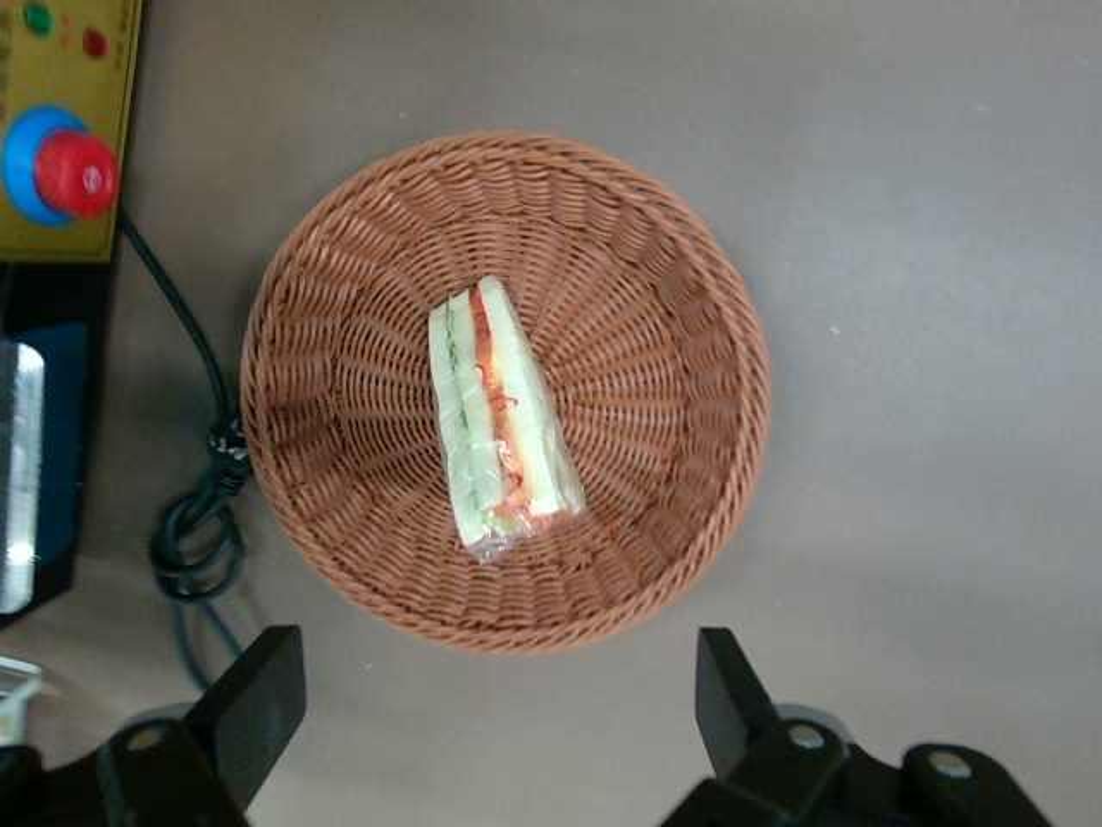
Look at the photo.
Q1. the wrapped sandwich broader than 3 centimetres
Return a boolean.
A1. True

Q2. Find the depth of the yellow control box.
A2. Approx. 33.3 centimetres

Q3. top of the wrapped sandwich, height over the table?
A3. Approx. 13.1 centimetres

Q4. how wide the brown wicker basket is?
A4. Approx. 28.9 centimetres

